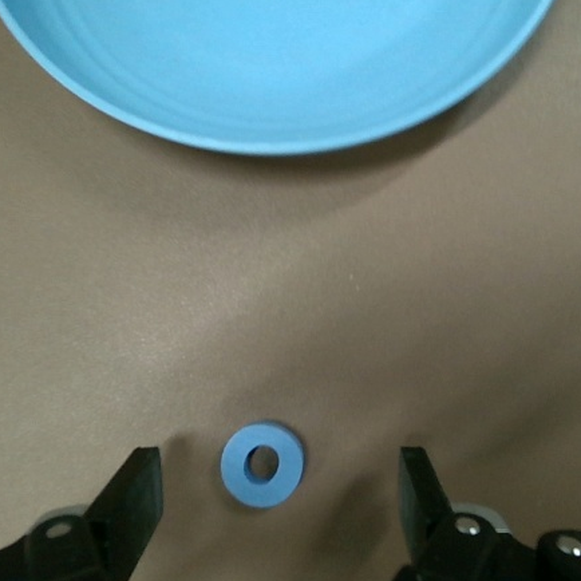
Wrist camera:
How much must you move, and which ways, to put your fingers on the blue plate located at x=271, y=50? Measure in centimetres. Number only. Use signs: + is right and down and forward.

(-0.4, -13.8, 3.0)

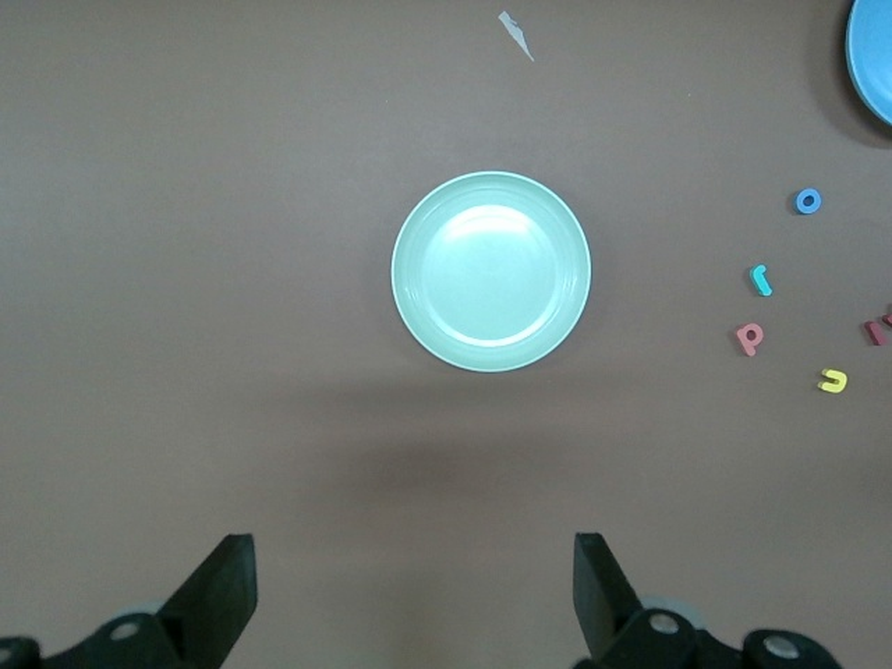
How much must you move, and which ways, to put your fingers on the pale mint-green round plate located at x=491, y=271? Measure in centimetres. Number only. Count right and down and forward as positive.

(5.2, -9.9, 40.2)

